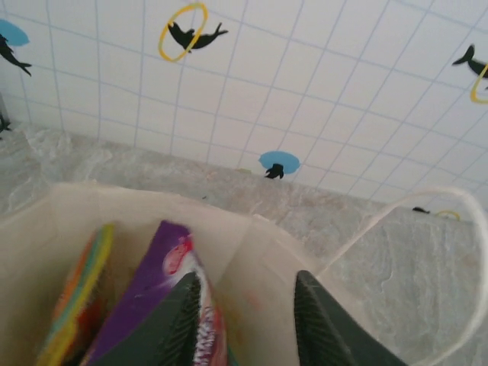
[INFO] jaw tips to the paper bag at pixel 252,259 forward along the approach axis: 127 millimeters
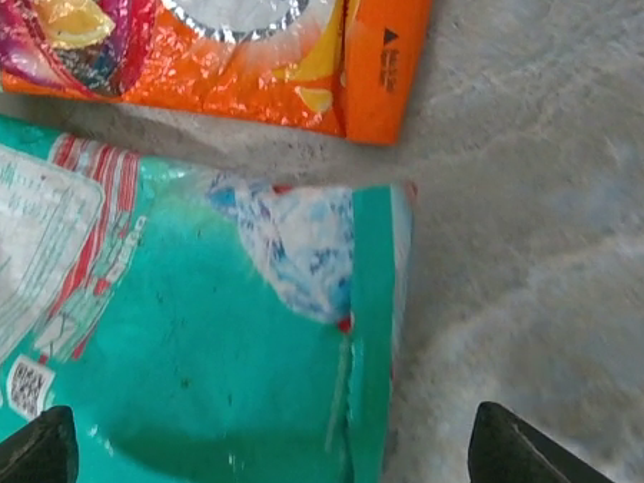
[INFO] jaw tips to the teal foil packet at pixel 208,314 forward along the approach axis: 13 millimeters
